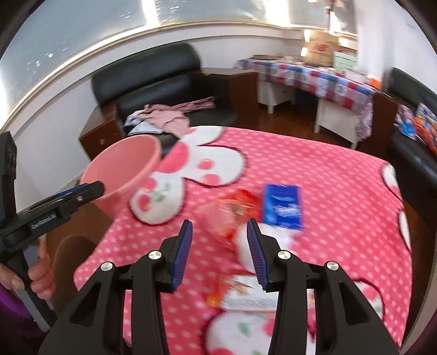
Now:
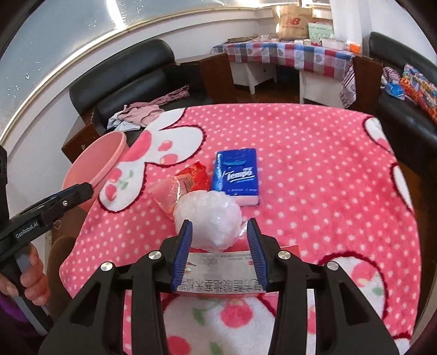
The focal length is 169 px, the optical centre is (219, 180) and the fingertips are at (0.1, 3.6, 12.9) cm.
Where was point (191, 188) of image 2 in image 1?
[241, 216]
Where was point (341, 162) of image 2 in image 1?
[361, 204]
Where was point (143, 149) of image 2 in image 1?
[180, 163]
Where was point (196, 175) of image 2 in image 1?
[245, 203]
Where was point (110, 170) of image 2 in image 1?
[142, 178]
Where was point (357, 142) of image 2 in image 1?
[374, 188]
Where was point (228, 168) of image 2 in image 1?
[278, 202]
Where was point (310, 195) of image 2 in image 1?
[337, 231]
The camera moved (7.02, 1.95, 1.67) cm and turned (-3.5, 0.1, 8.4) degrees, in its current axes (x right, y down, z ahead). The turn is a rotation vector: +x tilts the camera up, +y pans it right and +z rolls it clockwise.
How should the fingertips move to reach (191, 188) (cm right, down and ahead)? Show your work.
Same point in image 1: (241, 216)
Lens distortion: small
With the camera's turn undone = (241, 216) rotated by (3.5, -0.1, -8.4) degrees = (245, 202)
Disparity in x = 245 - 191 = 54 px
Pixels from centre = 245 - 219 = 26 px
Depth = (focal length * move right - pixels from centre * move ahead) / disparity = (169 * 7.02 - 26 * 1.67) / 54 = (1186.38 - 43.42) / 54 = 1142.96 / 54 = 21.2 cm
Right of the camera = (x - centre x) * depth / focal length = (191 - 219) * 21.2 / 169 = -3.5 cm
Down from the camera = (y - centre y) * depth / focal length = (188 - 180) * 21.2 / 169 = 1.0 cm
Offset = (right, down, depth) - fingertips = (-3.5, 1.0, 21.2) - (0.1, 3.6, 12.9) = (-3.6, -2.6, 8.3) cm
Is that point where the fingertips would close? no
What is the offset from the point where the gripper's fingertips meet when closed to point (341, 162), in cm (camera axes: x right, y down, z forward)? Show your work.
Same point in image 1: (361, 204)
Lens distortion: too large to triangulate
Depth: about 19.7 cm
Right of the camera: about 17.8 cm
Down from the camera: about -2.6 cm
Offset = (right, down, depth) - fingertips = (17.8, -2.6, 19.7) - (0.1, 3.6, 12.9) = (17.7, -6.2, 6.8) cm
Is that point where the fingertips would close? no
